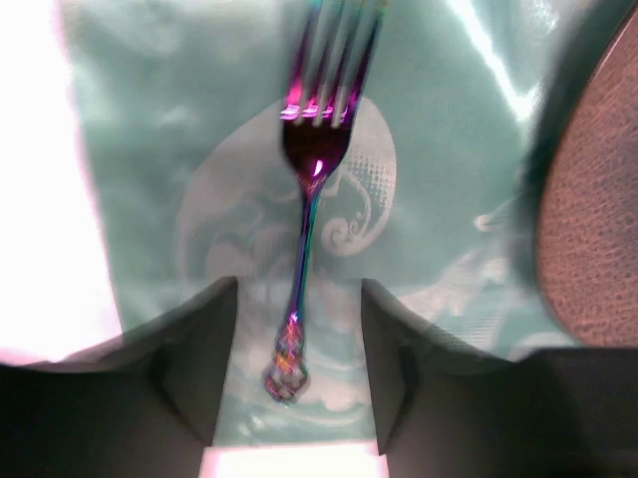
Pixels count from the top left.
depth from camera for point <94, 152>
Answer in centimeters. about 14.0 centimeters
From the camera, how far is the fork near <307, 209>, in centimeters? about 16.0 centimeters
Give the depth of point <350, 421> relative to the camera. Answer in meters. about 0.240 meters
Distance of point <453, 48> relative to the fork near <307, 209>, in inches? about 3.1 inches
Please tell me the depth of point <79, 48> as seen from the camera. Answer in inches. about 4.8 inches
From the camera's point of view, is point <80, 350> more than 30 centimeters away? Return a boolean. false
